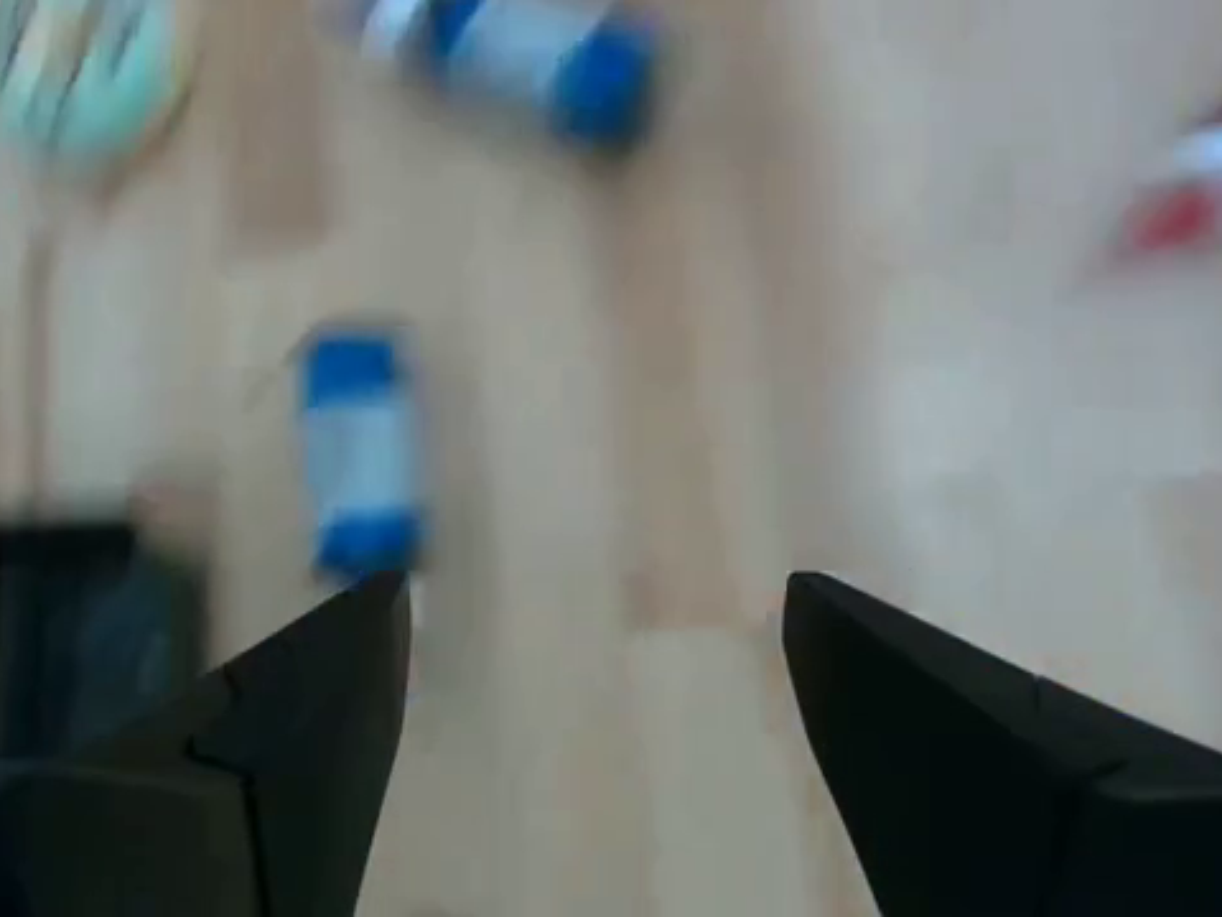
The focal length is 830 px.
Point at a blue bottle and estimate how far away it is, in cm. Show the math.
Pixel: (360, 436)
Edges: (303, 458), (419, 446)
Apparent span = √((419 - 303)² + (458 - 446)²) = 117 px
Real span ≈ 3.7 cm
Distance from the camera = focal length · real span / apparent span = 830 · 3.7 / 117 = 26.2 cm
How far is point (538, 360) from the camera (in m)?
0.265
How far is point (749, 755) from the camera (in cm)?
23.7
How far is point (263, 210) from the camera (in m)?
0.296
